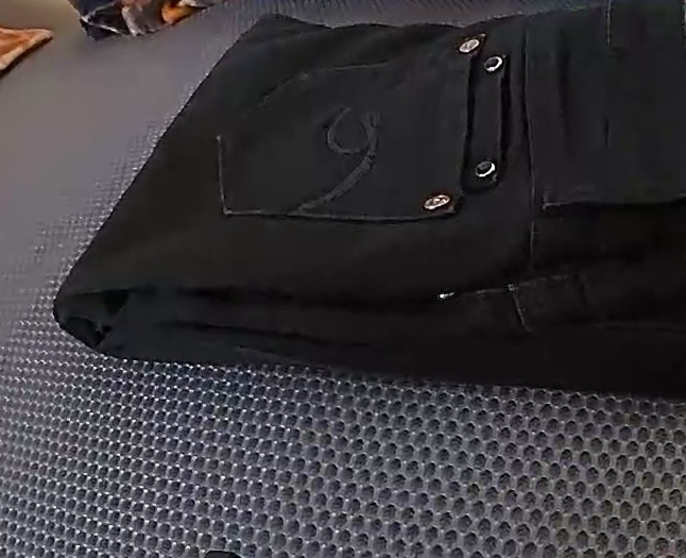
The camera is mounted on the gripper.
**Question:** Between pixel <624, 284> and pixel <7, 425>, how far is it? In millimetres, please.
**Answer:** I get 258 millimetres.

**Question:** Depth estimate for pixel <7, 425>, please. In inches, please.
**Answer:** Close to 10.2 inches.

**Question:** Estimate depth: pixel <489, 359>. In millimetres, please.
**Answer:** Close to 208 millimetres.

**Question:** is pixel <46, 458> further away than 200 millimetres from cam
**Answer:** Yes

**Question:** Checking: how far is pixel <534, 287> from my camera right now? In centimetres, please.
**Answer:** 21.0 centimetres or so.

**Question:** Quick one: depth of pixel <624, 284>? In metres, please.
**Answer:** The depth is 0.200 metres.

